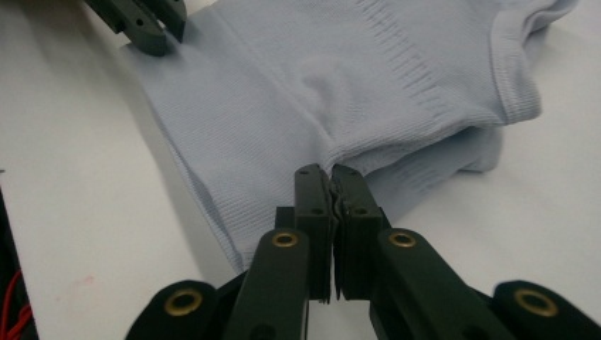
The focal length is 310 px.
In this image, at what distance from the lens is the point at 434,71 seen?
0.132 m

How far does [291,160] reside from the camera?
11.6 cm

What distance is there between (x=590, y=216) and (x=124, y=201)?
226 millimetres

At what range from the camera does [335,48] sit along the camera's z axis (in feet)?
0.515

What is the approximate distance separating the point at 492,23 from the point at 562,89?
98 millimetres

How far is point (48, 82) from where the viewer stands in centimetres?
17.6

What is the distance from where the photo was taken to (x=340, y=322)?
0.117 meters

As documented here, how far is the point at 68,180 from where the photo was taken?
14.2cm

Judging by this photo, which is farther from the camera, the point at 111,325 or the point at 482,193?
the point at 482,193

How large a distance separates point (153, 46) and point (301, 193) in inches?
4.77

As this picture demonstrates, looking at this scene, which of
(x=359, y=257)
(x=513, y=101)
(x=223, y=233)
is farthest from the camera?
(x=513, y=101)

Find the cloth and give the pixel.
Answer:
[330, 172]

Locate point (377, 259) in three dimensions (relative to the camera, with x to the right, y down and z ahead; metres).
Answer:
(0.018, 0.021, 0.070)

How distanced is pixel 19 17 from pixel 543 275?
33.9 centimetres

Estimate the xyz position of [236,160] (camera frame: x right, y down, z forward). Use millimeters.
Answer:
(-25, -4, 121)

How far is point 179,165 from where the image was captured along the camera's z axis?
12.9 centimetres

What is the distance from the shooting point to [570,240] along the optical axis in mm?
145

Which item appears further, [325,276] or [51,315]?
[51,315]
